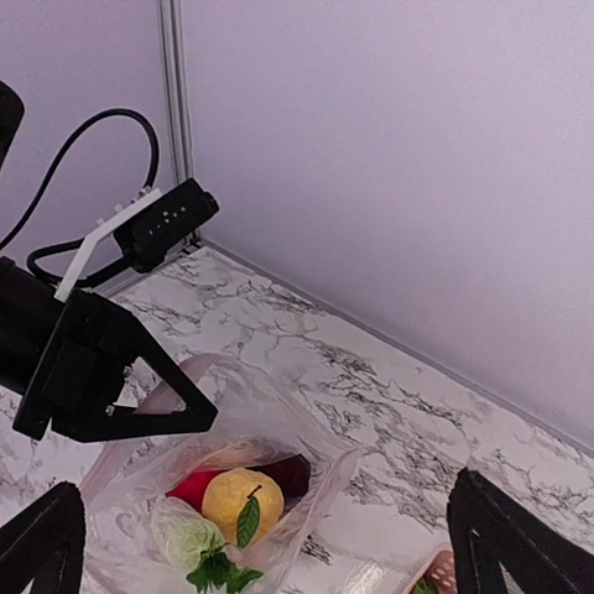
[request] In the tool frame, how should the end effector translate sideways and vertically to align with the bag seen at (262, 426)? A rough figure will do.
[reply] Right 1 cm and down 29 cm
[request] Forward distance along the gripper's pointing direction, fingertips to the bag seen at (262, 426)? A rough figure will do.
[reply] Roughly 33 cm
